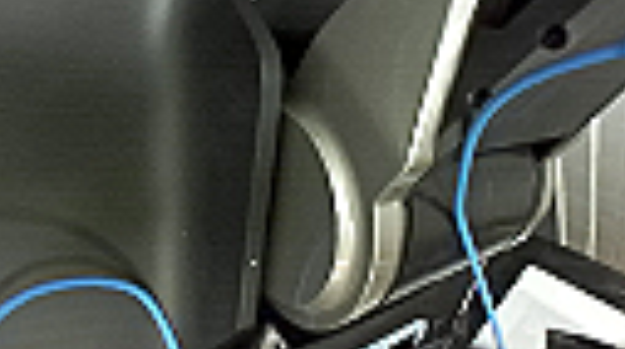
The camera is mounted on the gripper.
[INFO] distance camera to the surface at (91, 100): 19 cm
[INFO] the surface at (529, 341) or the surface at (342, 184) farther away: the surface at (529, 341)
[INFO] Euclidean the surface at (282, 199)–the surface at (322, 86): 6 cm
